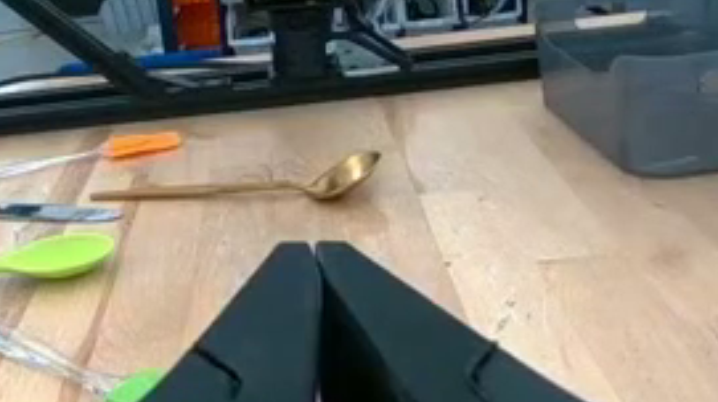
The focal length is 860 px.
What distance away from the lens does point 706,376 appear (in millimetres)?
389

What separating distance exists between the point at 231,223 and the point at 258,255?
0.169 ft

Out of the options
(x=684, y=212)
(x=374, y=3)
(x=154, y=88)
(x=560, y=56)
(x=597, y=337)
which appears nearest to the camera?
(x=597, y=337)

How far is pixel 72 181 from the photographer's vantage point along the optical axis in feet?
2.070

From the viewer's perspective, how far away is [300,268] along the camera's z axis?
97 millimetres

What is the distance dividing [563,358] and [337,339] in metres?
0.335

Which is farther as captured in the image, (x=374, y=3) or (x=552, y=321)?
(x=374, y=3)

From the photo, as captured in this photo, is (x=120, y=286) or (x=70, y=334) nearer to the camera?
(x=70, y=334)

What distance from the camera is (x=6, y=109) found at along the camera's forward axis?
0.752 meters

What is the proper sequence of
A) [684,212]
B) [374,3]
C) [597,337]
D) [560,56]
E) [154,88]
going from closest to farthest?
[597,337] < [684,212] < [560,56] < [154,88] < [374,3]

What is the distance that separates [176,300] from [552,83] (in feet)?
1.153

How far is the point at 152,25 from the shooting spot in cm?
285.0

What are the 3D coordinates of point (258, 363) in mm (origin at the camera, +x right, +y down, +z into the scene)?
(-9, 14, 73)

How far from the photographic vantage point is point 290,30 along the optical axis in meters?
0.734

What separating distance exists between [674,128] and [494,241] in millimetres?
142

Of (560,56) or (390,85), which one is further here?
(390,85)

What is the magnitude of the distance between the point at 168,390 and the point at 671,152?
21.21 inches

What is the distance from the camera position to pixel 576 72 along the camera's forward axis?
61.9cm

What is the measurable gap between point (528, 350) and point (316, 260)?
326mm

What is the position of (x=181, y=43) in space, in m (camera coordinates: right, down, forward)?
(-0.598, -0.529, 2.807)

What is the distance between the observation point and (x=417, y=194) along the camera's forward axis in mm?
570

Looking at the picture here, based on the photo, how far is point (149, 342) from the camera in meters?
0.431

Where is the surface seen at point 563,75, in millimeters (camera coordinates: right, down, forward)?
(144, -92, 644)
